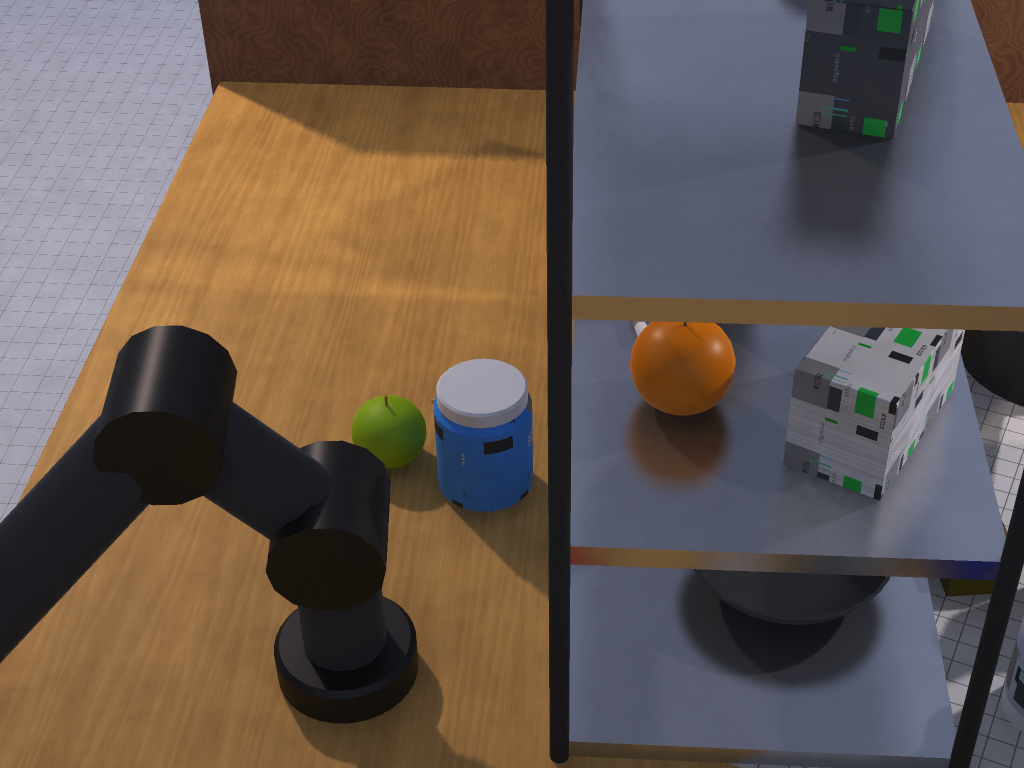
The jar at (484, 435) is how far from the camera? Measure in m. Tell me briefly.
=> 1.23 m or so.
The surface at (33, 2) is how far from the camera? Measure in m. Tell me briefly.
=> 3.47 m or so.
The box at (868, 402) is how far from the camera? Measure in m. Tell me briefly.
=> 0.95 m or so.
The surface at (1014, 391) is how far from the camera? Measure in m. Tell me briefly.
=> 1.37 m or so.
